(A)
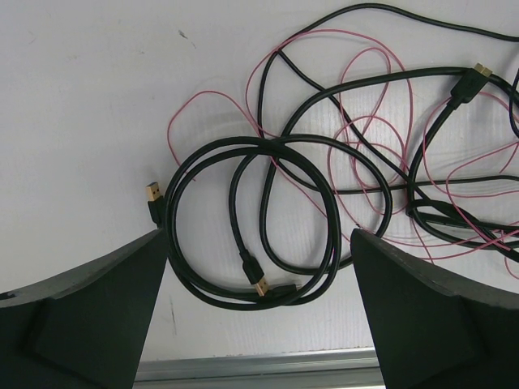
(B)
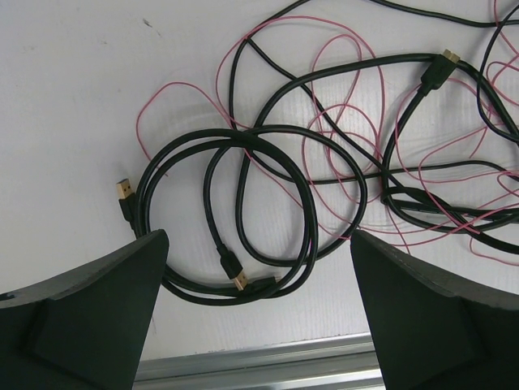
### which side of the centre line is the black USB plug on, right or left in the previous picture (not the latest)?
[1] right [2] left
[1] right

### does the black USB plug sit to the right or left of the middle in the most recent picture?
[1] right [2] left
[1] right

